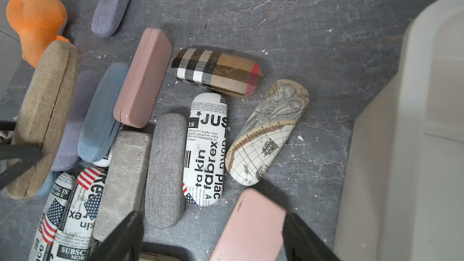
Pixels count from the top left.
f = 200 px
From the fingertips, the distance to the smooth pink case located at column 245, row 233 comes to 7.4 inches.
